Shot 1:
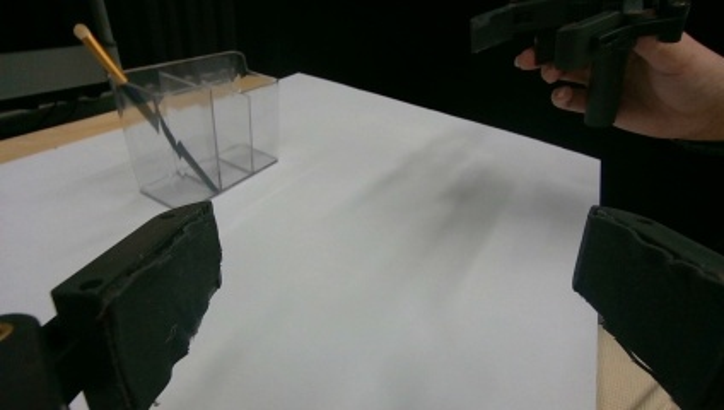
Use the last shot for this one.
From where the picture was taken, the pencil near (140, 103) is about 26 cm away.
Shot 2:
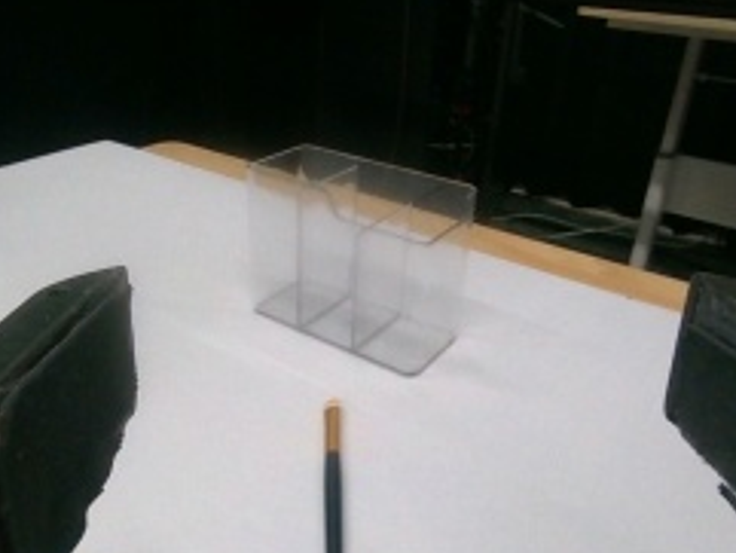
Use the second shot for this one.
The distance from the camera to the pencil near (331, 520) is 29 cm.
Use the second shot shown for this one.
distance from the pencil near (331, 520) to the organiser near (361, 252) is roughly 15 cm
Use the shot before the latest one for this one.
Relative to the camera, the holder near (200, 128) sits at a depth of 29 cm.
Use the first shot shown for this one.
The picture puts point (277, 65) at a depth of 150 cm.
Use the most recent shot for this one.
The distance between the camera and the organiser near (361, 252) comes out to 37 cm.
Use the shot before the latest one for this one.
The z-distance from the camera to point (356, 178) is 39 cm.
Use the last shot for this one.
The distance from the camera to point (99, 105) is 130 cm.
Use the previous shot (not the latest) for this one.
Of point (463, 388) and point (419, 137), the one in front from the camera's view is point (463, 388).
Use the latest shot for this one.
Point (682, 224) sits 208 cm from the camera.
